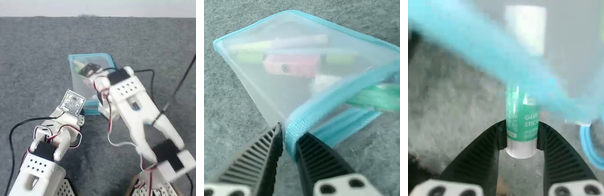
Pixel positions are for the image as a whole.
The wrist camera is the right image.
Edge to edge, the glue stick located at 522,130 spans 2.1 centimeters.
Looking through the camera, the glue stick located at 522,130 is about 11.4 centimeters away.
